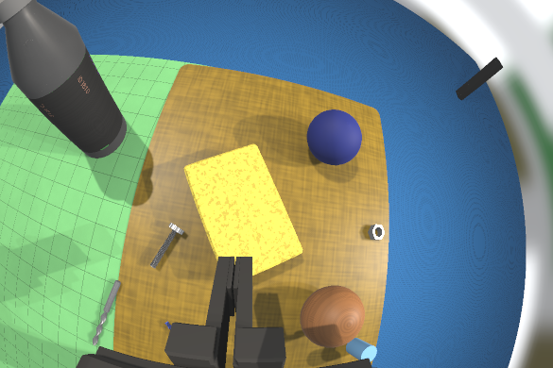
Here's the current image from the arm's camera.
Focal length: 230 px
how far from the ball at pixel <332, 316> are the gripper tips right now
approx. 0.090m
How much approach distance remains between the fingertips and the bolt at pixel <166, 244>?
approx. 0.060m
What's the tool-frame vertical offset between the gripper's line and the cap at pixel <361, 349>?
0.120m down
